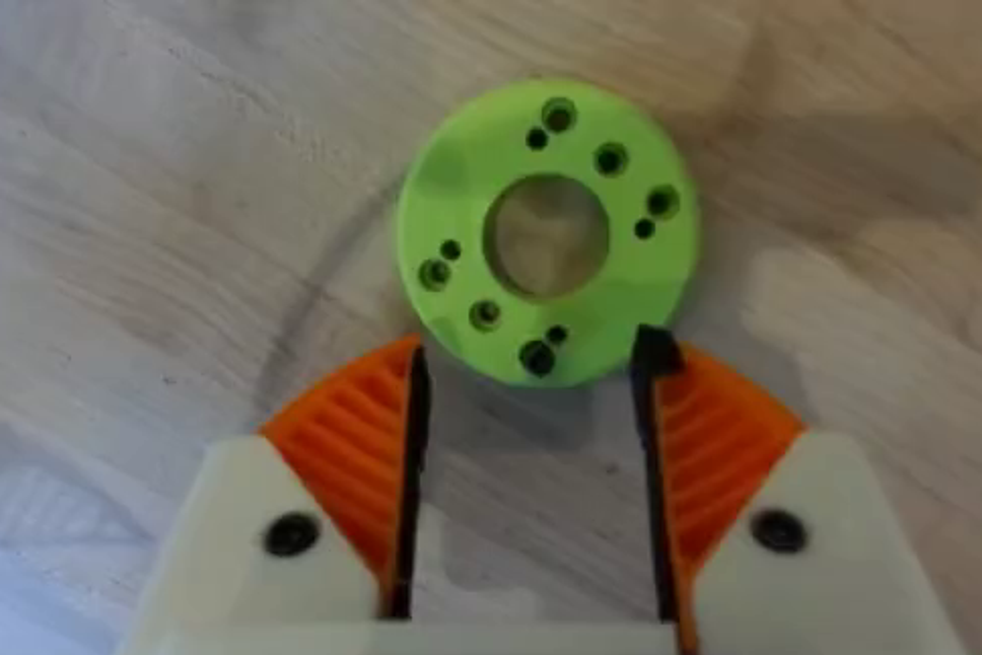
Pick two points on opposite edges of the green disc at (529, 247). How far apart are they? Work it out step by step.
True size ≈ 8.7 cm
Edge pixels: (438, 339), (653, 124)
Apparent size = √((653 − 438)² + (339 − 124)²) = 304 px
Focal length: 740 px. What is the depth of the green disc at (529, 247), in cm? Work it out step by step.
Distance from the camera = focal length × true size ÷ apparent size = 740 × 8.7 ÷ 304 = 21.2 cm
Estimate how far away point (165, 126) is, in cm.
23.0
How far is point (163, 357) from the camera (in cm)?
24.4
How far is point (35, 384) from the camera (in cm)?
24.7
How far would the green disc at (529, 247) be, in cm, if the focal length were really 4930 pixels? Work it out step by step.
Distance from the camera = focal length × true size ÷ apparent size = 4930 × 8.7 ÷ 304 = 141.1 cm
